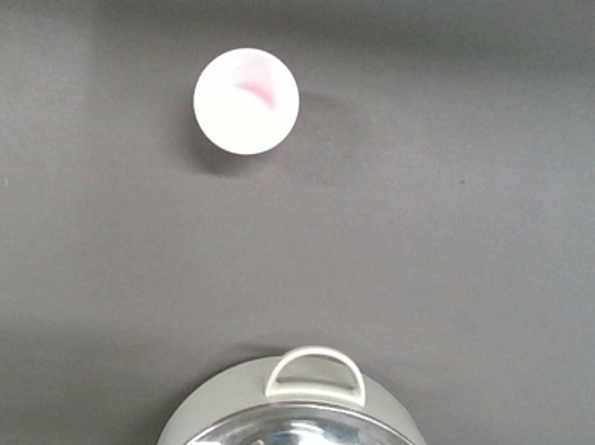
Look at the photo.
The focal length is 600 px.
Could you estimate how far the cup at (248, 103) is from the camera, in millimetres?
503 millimetres
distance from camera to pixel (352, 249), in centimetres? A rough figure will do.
55 centimetres
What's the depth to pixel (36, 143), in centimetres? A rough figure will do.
51 centimetres
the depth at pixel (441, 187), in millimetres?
552 millimetres
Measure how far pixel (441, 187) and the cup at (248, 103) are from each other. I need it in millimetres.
186 millimetres
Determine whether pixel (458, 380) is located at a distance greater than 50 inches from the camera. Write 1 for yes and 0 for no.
0
